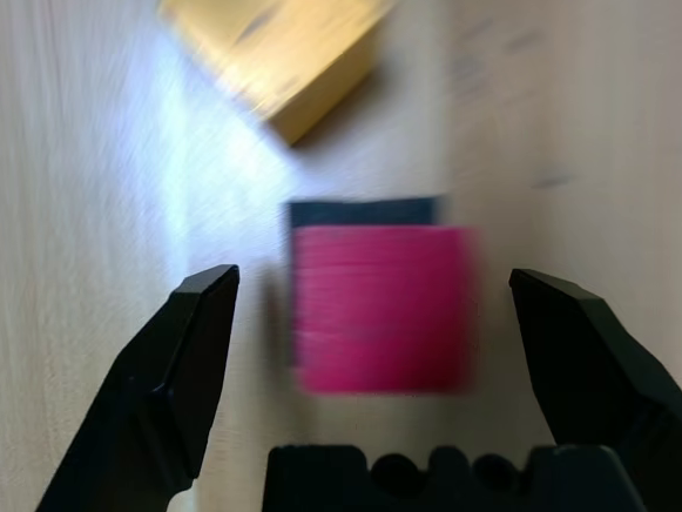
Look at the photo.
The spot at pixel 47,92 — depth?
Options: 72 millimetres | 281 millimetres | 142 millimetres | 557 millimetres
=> 142 millimetres
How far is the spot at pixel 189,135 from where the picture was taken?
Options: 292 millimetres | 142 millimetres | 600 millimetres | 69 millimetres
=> 142 millimetres
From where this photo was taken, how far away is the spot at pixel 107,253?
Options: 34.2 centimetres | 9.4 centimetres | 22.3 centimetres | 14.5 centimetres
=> 14.5 centimetres
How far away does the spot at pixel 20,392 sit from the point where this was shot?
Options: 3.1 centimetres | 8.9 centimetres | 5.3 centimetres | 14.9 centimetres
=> 14.9 centimetres
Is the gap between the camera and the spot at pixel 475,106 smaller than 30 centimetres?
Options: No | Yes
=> Yes
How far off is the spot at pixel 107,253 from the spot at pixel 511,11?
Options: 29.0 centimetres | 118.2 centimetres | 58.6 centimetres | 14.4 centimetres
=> 14.4 centimetres
